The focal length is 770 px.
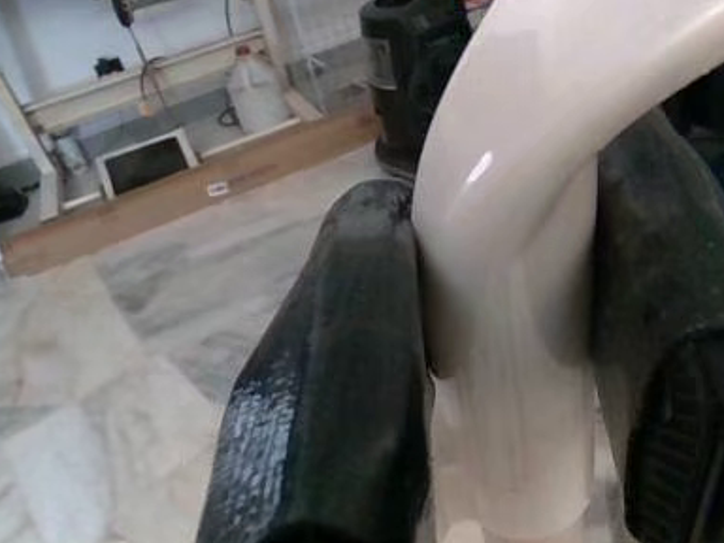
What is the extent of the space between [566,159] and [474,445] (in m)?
0.049

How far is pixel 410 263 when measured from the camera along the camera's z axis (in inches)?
2.94

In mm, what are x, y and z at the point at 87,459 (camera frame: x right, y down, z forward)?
(-454, 311, 1344)

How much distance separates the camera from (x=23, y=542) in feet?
4.029

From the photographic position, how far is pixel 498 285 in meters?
0.073

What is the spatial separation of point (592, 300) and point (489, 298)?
0.012 m

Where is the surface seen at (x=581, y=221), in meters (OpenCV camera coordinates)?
(0.020, -0.005, 0.069)

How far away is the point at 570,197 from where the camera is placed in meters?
0.066

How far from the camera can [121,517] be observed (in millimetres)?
1215

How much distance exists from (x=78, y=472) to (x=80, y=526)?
4.72 inches

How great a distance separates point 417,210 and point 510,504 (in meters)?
0.052

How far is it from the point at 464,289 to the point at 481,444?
0.030 m

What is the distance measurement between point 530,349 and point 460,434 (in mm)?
22

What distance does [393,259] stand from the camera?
0.074 meters

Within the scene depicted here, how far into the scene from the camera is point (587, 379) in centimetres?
8.9

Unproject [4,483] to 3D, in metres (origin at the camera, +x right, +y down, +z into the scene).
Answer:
(-0.588, 0.349, 1.348)

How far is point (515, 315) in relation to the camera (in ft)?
0.249

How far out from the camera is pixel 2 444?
56.44 inches
